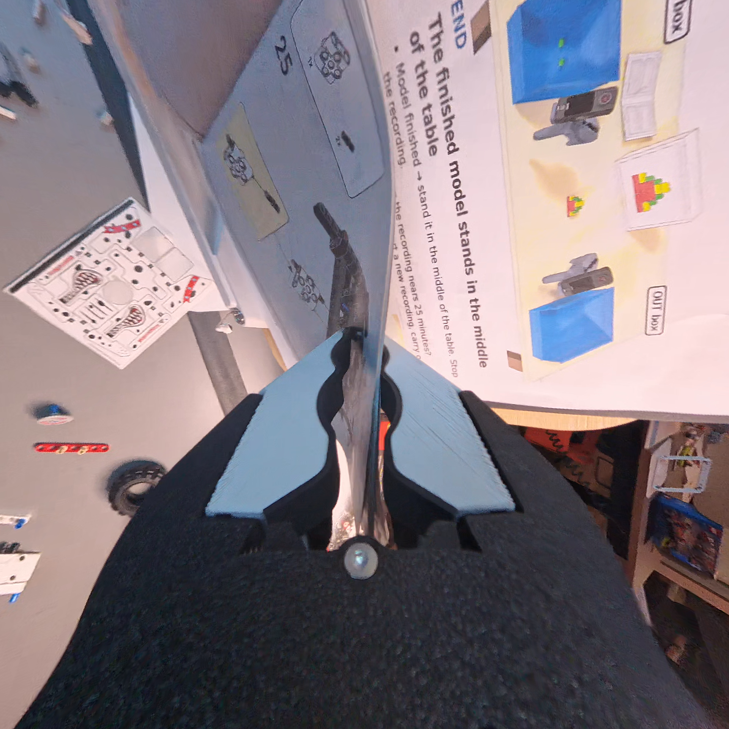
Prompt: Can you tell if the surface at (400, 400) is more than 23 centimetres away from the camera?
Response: no

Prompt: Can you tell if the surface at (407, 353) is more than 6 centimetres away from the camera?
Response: yes

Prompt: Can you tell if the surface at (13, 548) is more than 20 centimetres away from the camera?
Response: yes

